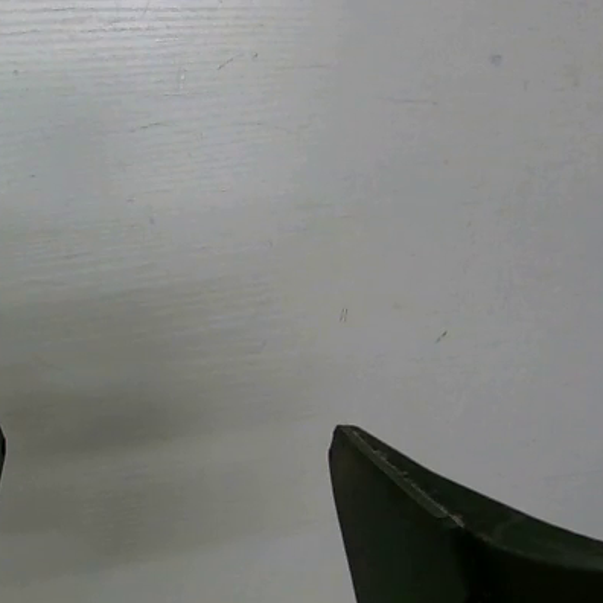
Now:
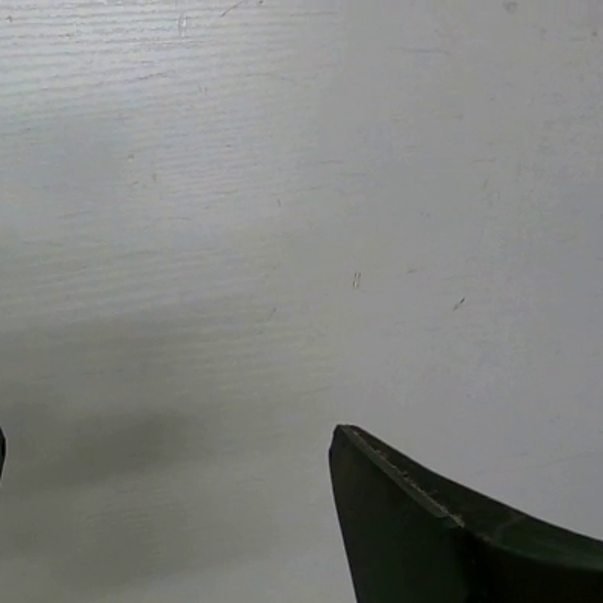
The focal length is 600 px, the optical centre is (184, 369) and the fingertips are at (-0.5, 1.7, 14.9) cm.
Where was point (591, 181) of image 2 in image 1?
[571, 222]
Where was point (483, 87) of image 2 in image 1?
[469, 134]
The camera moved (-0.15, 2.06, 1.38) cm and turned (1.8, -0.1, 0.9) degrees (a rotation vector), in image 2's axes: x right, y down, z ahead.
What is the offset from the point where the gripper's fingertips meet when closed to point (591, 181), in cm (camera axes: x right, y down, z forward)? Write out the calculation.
Same point in image 1: (571, 222)
Lens distortion: small
Without the rotation = (571, 222) rotated by (-1.8, 0.1, -0.9) degrees = (567, 236)
Parallax in y = 236 - 181 = 55 px
Pixels from centre = 236 - 369 = -133 px
Depth = (focal length * move down - pixels from centre * move ahead) / parallax = (600 * 2.06 - (-133) * 1.38) / 55 = (1236 - (-183.54)) / 55 = 1419.54 / 55 = 25.8 cm
Right of the camera ≈ 17.8 cm
Down from the camera ≈ -8.2 cm
Offset = (right, down, depth) - fingertips = (17.8, -8.2, 25.8) - (-0.5, 1.7, 14.9) = (18.3, -9.9, 10.9) cm
Between the fingers? no
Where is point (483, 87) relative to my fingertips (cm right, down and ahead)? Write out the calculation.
Same point in image 1: (469, 134)
Lens distortion: small
Without the rotation = (469, 134) rotated by (-1.8, 0.1, -0.9) degrees = (463, 151)
Parallax in y = 151 - 87 = 64 px
Pixels from centre = 151 - 369 = -218 px
Depth = (focal length * move down - pixels from centre * move ahead) / parallax = (600 * 2.06 - (-218) * 1.38) / 64 = (1236 - (-300.84)) / 64 = 1536.84 / 64 = 24.0 cm
Right of the camera ≈ 12.1 cm
Down from the camera ≈ -11.5 cm
Offset = (right, down, depth) - fingertips = (12.1, -11.5, 24.0) - (-0.5, 1.7, 14.9) = (12.6, -13.2, 9.1) cm
Between the fingers? no
